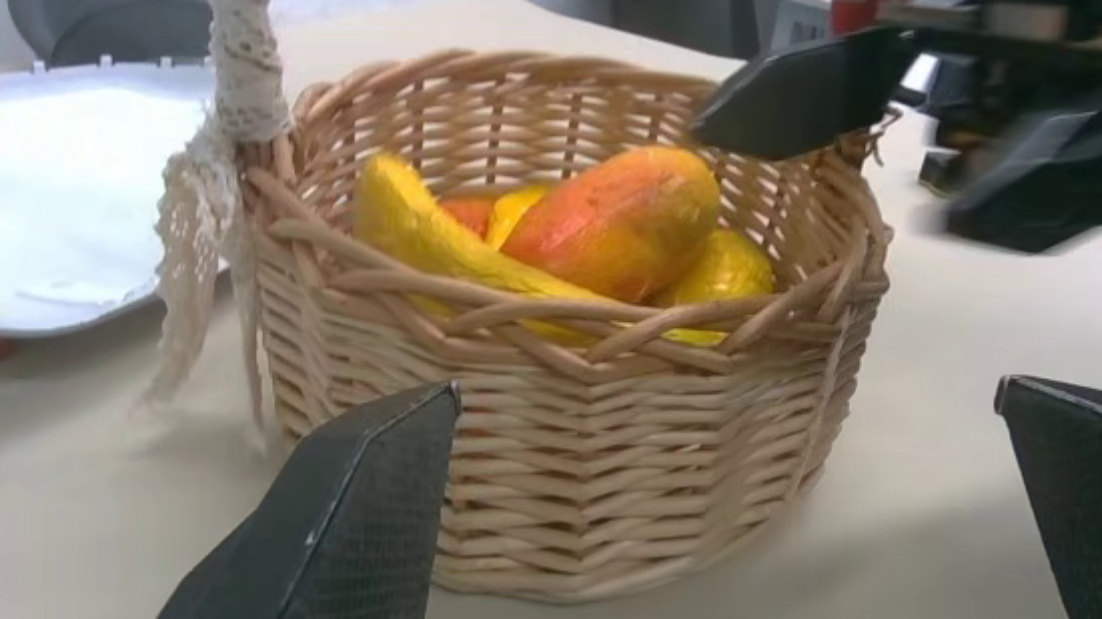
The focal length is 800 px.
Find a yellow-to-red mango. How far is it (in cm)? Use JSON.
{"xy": [622, 227], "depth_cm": 25.3}
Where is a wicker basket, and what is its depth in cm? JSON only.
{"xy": [630, 455], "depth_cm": 19.7}
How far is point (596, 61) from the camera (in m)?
0.32
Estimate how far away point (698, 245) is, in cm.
27.2
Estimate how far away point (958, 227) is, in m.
0.14
